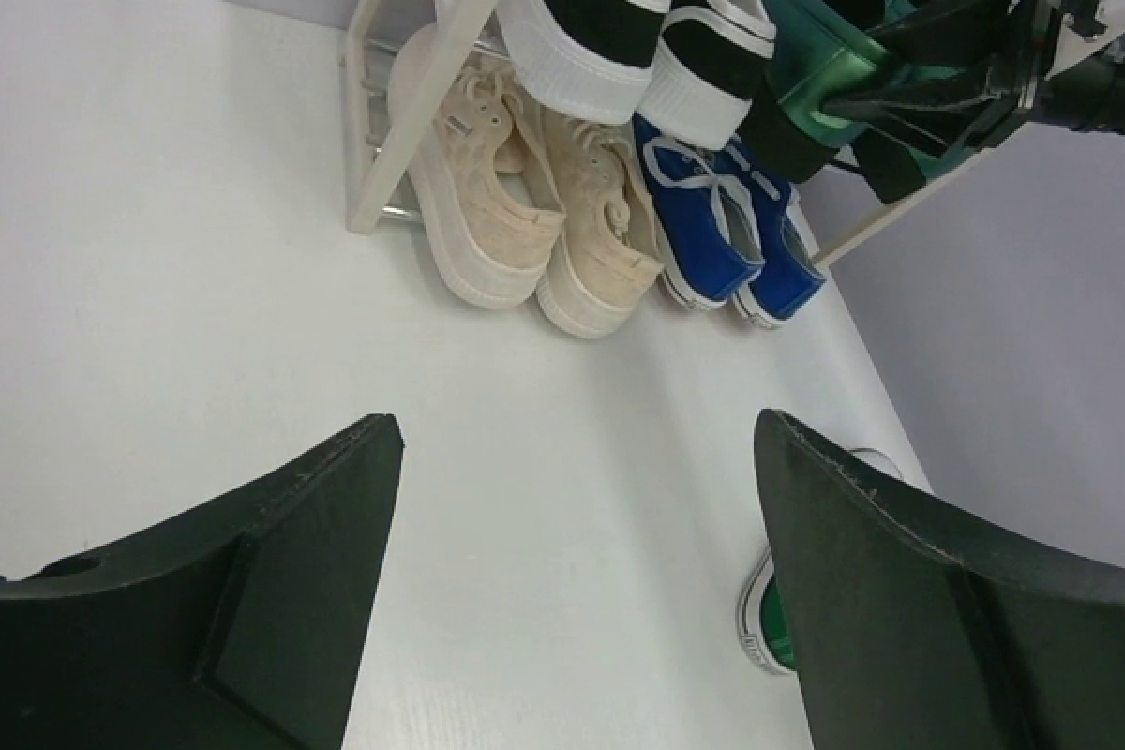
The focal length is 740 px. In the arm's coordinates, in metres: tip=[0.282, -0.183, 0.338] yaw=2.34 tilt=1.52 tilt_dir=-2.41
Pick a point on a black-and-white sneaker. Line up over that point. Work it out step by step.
Black-and-white sneaker: pixel (584, 6)
Spot straight below the gripper: (254, 694)
Offset right in the picture ≈ 0.038 m
Offset up in the picture ≈ 0.285 m
Picture right, in the arm's axes = (cos(yaw), sin(yaw)) = (cos(2.34), sin(2.34)) = (-0.696, 0.718)
Picture up, in the arm's axes = (-sin(yaw), cos(yaw)) = (-0.718, -0.696)
Move = offset right × picture right + offset up × picture up = 0.038 × (-0.696, 0.718) + 0.285 × (-0.718, -0.696) = (-0.231, -0.171) m
Goal = tip + move = (0.282, -0.183) + (-0.231, -0.171) = (0.051, -0.354) m
Length of the move = √((-0.231)² + (-0.171)²) = 0.287 m
Lined up before moving (within 0.02 m)? 0.287 ≥ 0.02, so no
